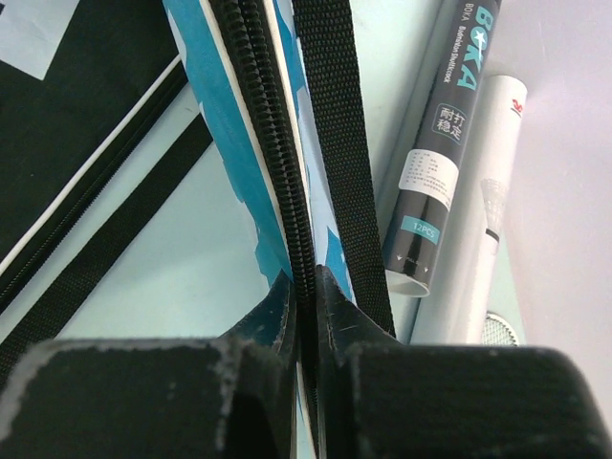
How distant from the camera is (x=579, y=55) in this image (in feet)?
1.38

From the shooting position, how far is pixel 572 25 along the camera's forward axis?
16.39 inches

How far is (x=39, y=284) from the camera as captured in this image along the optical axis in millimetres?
195

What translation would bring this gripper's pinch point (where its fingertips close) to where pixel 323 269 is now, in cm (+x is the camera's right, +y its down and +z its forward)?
(0.6, -0.4, -1.5)

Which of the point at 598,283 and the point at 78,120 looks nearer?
the point at 78,120

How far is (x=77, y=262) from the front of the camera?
206 mm

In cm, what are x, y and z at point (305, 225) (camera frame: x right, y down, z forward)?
(-0.1, -0.2, 10.7)

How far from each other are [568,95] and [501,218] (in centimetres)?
18.1

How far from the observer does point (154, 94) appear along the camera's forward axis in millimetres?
232

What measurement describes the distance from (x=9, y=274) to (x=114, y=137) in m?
0.09

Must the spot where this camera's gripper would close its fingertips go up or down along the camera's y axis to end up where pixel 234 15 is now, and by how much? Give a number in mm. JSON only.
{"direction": "up", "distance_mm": 64}

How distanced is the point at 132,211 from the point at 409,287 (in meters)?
0.22

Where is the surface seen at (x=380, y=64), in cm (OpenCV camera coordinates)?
(7.2, -17.2, 38.2)

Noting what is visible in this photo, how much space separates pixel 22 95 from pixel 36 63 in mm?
19

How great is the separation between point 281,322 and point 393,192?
267 millimetres

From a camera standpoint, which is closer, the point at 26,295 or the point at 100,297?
the point at 26,295

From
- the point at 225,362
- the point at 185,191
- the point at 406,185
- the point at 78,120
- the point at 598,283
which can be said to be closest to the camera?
the point at 225,362

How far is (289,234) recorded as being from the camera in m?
0.11

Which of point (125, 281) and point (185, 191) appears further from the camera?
point (185, 191)

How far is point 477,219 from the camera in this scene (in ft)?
1.27

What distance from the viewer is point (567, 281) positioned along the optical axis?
0.51 meters

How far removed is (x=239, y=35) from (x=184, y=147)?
0.588ft

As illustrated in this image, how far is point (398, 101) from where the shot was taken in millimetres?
397

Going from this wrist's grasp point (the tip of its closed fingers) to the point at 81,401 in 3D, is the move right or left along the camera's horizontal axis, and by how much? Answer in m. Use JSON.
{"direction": "left", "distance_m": 0.018}

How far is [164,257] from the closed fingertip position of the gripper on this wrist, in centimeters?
12.8

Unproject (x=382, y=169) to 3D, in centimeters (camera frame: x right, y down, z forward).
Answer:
(7.1, -6.2, 37.2)

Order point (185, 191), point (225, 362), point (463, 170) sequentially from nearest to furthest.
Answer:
point (225, 362), point (185, 191), point (463, 170)
